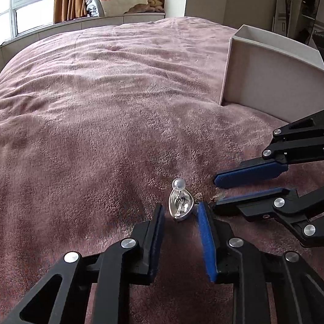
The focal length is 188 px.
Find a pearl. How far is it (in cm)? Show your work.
Position in the image: (181, 205)
Edges: (181, 178), (181, 220)
Size in the image = 220 - 178 = 42 px
True size: about 2.9 cm
Depth = focal length * true size / size in the image = 188 * 2.9 / 42 = 13.0 cm
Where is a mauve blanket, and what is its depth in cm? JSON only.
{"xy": [84, 133], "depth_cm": 15.5}
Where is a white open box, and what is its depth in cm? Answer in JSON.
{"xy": [268, 79], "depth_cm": 20.2}
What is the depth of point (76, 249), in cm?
9.2
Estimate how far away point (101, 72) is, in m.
0.25
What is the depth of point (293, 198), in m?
0.10
